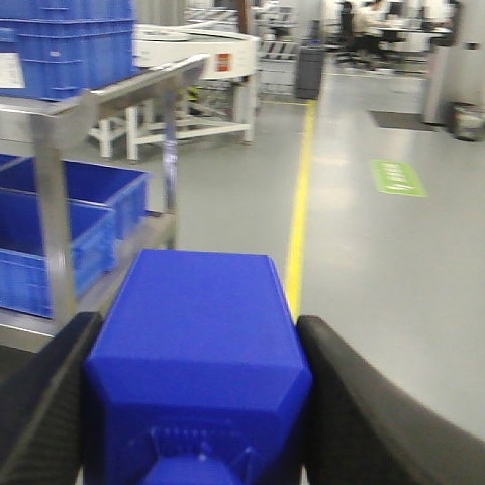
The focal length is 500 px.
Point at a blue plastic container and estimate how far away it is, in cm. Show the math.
Pixel: (199, 379)
Edges: (85, 367), (307, 367)
Span in the image = 307 - 85 = 222 px
Real span ≈ 4.4 cm
Distance from the camera = focal length * real span / span in the image = 500 * 4.4 / 222 = 9.9 cm
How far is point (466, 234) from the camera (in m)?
2.639
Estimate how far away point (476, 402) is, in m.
1.536
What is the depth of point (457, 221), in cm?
280.0
